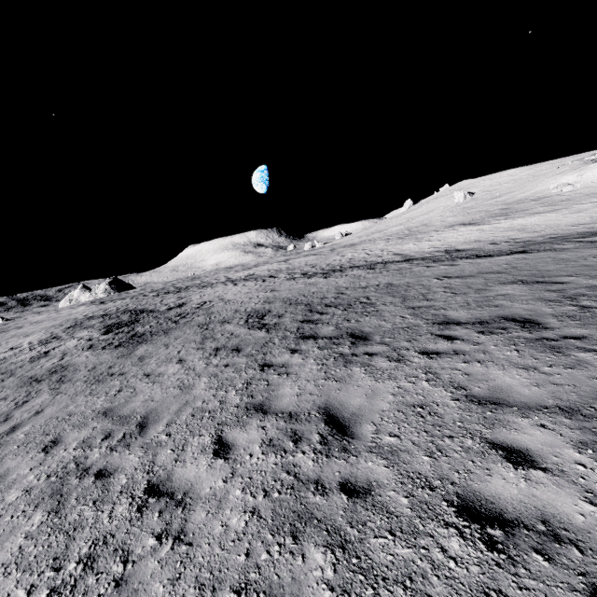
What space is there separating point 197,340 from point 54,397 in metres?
4.85

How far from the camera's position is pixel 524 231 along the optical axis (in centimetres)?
2488

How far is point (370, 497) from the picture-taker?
3.45m

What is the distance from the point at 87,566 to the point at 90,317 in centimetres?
3475

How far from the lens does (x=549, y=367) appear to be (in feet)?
17.4

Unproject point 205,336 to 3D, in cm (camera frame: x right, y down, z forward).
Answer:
(-400, 163, 1286)

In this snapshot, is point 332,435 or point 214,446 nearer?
point 332,435

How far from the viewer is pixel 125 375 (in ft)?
32.1

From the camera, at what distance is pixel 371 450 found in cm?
419

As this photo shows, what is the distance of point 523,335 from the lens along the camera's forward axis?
6.73m

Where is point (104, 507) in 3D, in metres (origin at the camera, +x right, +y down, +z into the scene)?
(-2.69, 2.91, 4.14)

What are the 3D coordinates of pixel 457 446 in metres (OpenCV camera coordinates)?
(2.10, 1.95, 3.94)

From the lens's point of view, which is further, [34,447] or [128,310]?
[128,310]

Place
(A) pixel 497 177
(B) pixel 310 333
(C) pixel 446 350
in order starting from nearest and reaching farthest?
1. (C) pixel 446 350
2. (B) pixel 310 333
3. (A) pixel 497 177

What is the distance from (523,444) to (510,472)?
561 mm

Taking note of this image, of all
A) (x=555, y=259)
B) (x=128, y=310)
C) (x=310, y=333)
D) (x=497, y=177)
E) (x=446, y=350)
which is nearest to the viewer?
(x=446, y=350)

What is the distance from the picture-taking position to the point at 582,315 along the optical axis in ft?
23.4

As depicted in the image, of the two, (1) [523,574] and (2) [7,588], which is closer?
(1) [523,574]

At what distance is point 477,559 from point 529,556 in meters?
0.42

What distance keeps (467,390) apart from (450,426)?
109 centimetres

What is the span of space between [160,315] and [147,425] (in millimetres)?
17396

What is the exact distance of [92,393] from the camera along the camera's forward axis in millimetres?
8773

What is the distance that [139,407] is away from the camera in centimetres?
716
